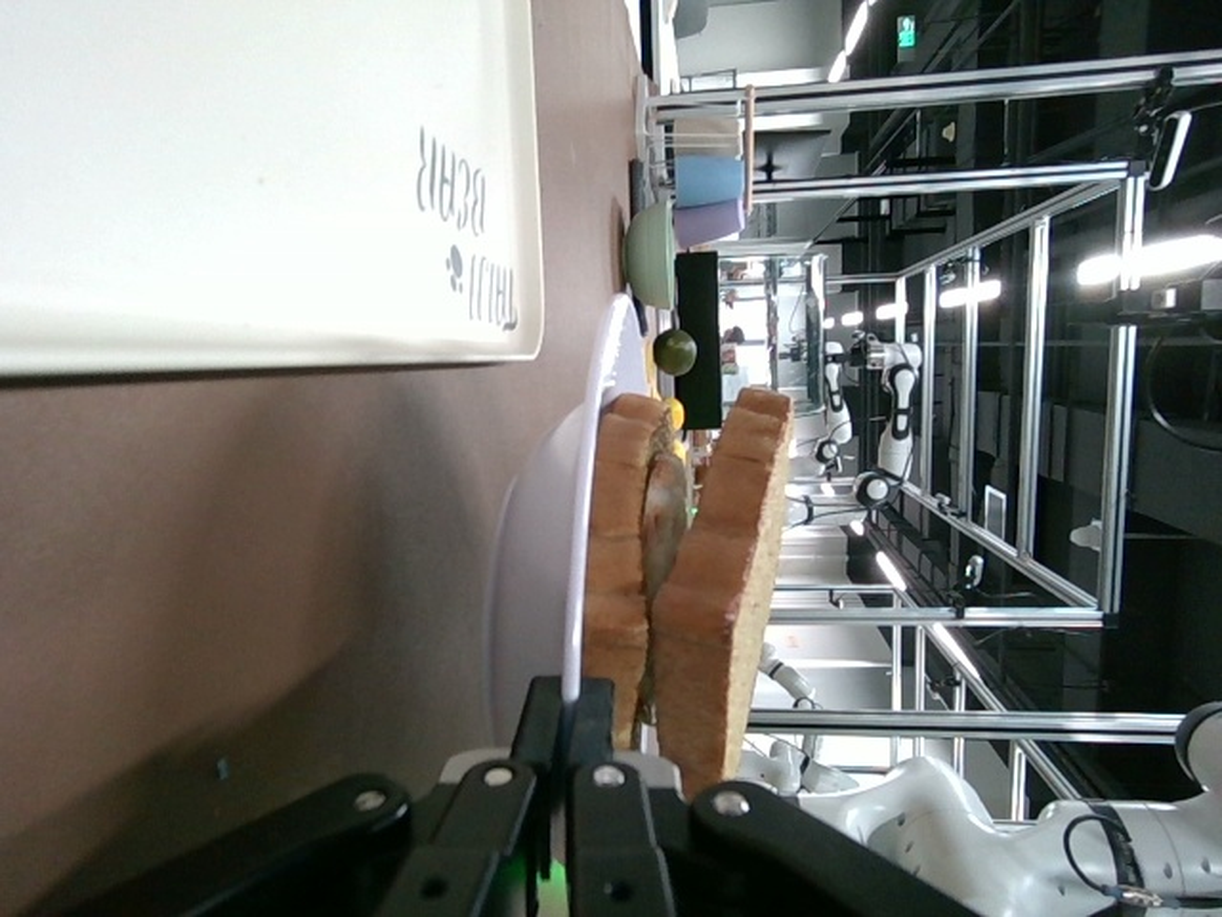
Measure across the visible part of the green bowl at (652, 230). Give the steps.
Physical size ≈ 11.5 cm
Opposite edges: (650, 207), (650, 304)
Apparent size = 304 - 207 = 97 px
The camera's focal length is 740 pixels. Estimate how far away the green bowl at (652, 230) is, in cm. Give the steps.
Distance = focal length · physical size / apparent size = 740 · 11.5 / 97 = 87.7 cm
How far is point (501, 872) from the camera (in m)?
0.097
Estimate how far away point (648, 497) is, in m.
0.202
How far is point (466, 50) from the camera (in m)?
0.313
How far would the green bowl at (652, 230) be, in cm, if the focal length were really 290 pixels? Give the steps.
Distance = focal length · physical size / apparent size = 290 · 11.5 / 97 = 34.4 cm
